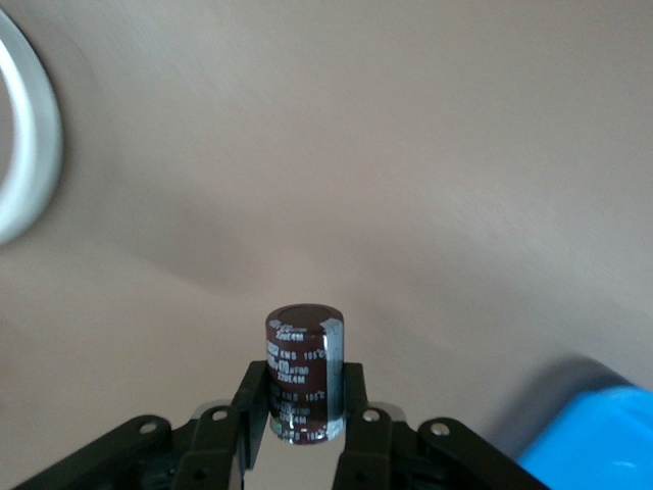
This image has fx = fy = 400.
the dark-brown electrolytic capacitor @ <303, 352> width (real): 1.1 in
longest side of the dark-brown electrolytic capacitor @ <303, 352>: 2.1 in
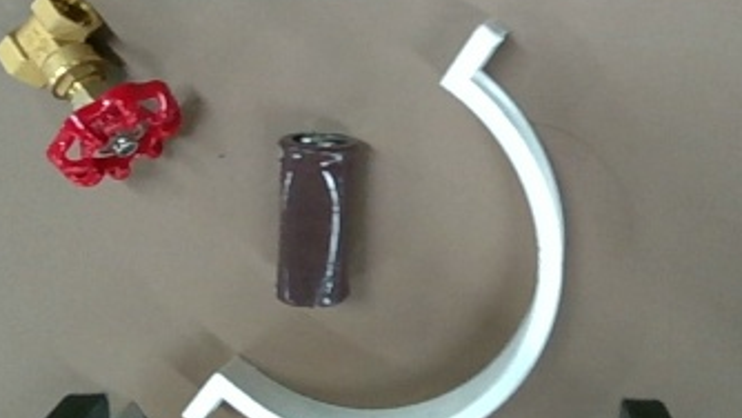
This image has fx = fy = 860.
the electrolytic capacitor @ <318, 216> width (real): 1.1 in
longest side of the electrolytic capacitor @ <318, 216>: 2.5 in
